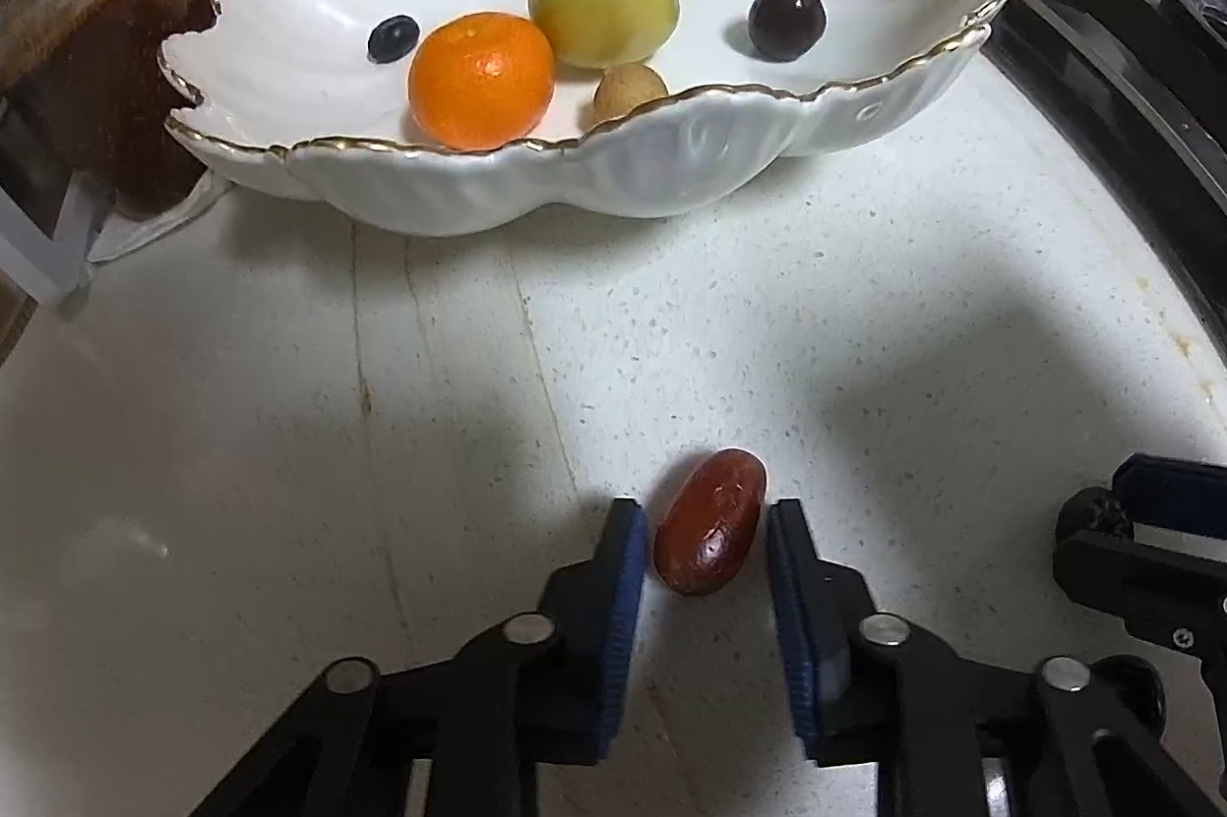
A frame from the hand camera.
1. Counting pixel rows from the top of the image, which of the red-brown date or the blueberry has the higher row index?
the red-brown date
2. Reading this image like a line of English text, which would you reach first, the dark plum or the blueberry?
the blueberry
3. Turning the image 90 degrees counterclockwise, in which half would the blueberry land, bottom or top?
bottom
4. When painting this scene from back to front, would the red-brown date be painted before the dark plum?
no
